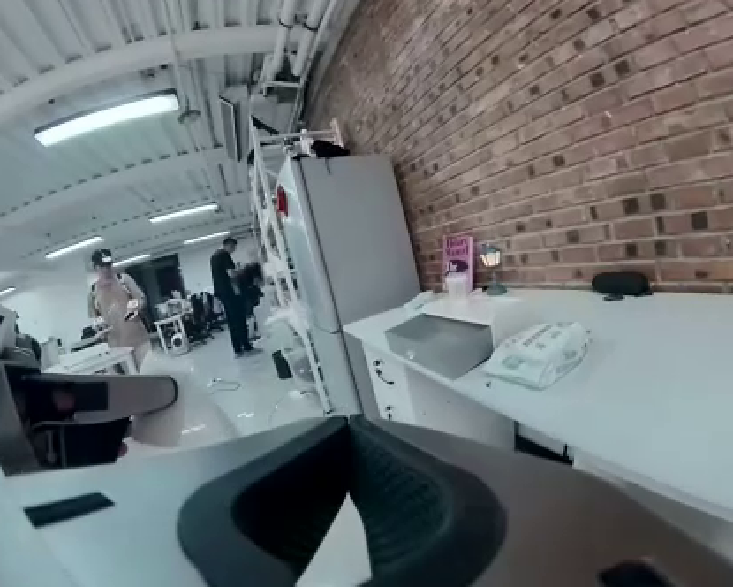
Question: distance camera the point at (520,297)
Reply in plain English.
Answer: The distance between the lens and the point at (520,297) is 0.844 m.

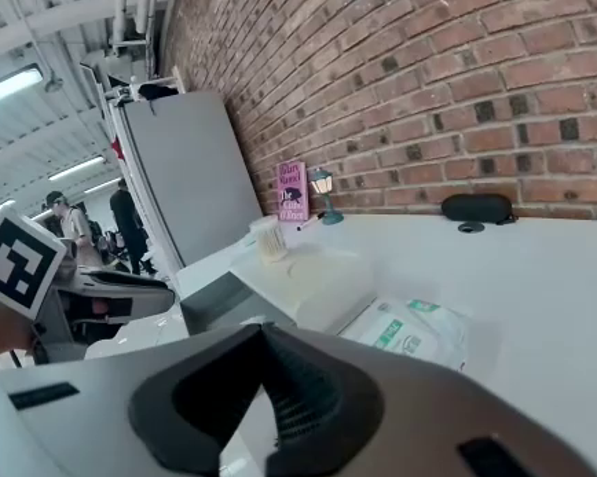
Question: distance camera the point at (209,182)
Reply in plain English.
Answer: The distance between the lens and the point at (209,182) is 0.905 m.

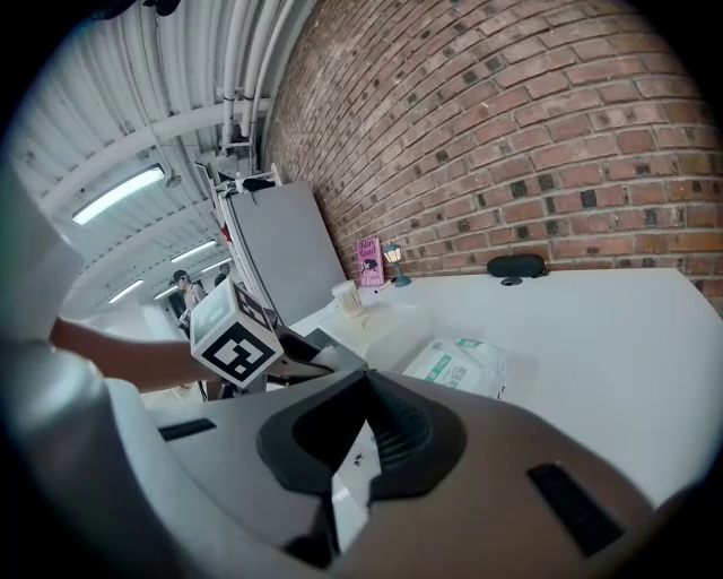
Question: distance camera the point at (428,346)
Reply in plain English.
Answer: The distance between the lens and the point at (428,346) is 0.236 m.

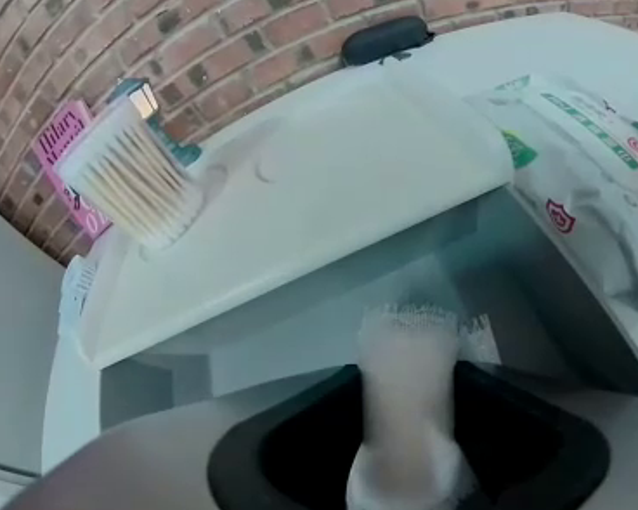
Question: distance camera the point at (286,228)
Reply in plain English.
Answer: The distance between the lens and the point at (286,228) is 0.109 m.

